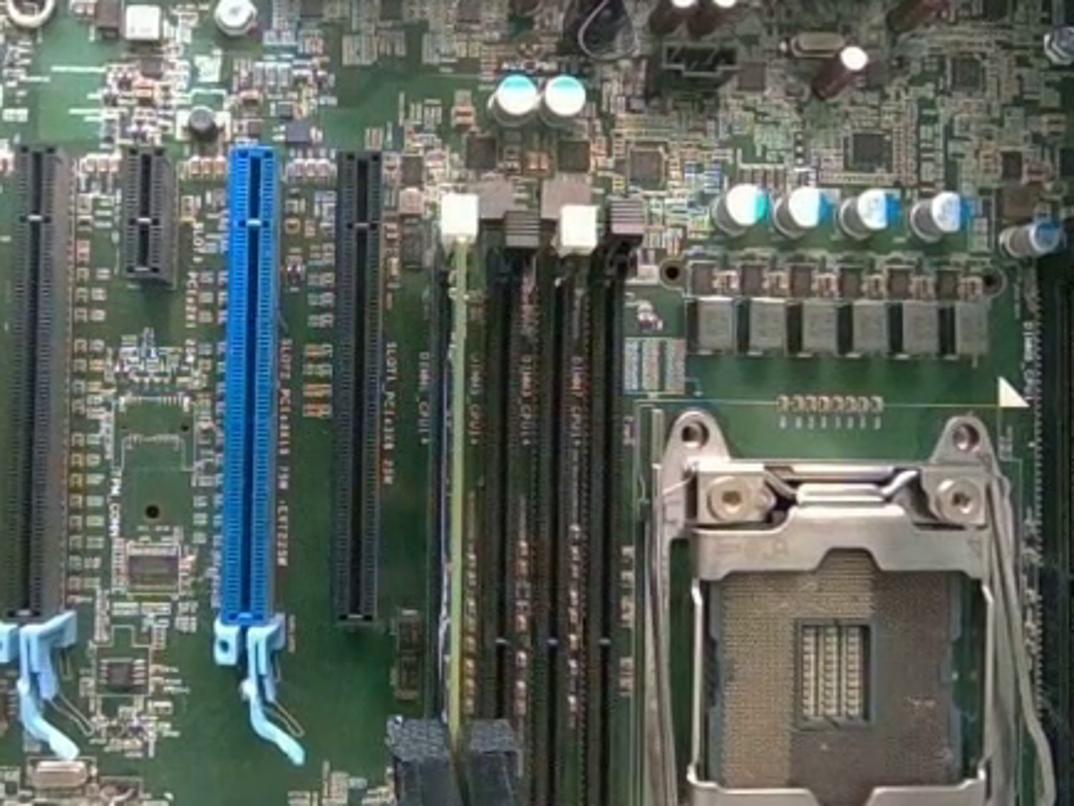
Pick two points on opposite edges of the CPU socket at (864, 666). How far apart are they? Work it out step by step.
Physical size ≈ 6.7 cm
Edge pixels: (693, 688), (1023, 646)
Size in pixels = √((1023 - 693)² + (688 - 646)²) = 333 px
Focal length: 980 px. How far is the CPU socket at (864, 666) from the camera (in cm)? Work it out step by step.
Distance = focal length · physical size / size in pixels = 980 · 6.7 / 333 = 19.7 cm
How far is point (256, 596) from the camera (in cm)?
18.4
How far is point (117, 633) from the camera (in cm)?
19.2
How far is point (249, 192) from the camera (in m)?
0.19
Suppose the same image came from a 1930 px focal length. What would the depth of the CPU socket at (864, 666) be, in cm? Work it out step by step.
Distance = focal length · physical size / size in pixels = 1930 · 6.7 / 333 = 38.8 cm
